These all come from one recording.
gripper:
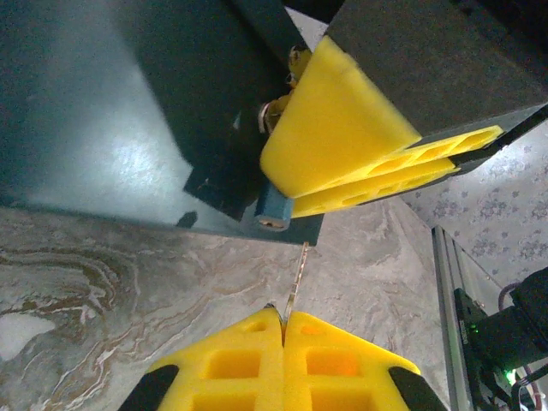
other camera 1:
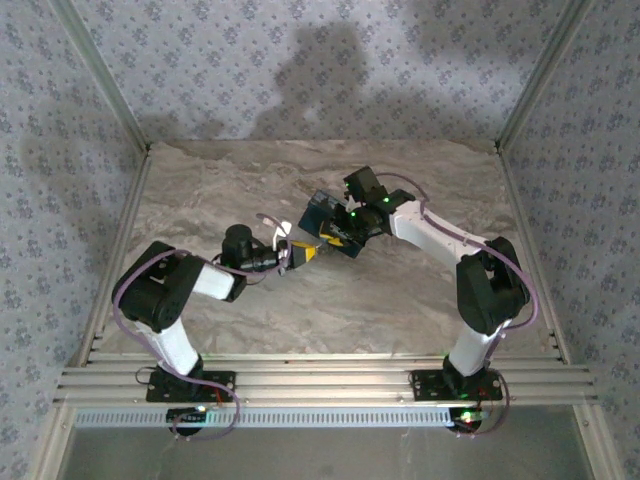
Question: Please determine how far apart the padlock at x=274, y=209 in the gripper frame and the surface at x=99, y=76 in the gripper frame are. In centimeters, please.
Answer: 5.2 centimeters.

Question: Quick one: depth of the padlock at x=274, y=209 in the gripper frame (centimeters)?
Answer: 9.5 centimeters.

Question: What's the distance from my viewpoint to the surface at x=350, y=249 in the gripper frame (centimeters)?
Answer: 38.3 centimeters.

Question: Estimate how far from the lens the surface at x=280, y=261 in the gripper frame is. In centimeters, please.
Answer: 28.7 centimeters.

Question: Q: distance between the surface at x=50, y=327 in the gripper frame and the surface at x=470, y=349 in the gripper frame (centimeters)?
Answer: 43.4 centimeters.

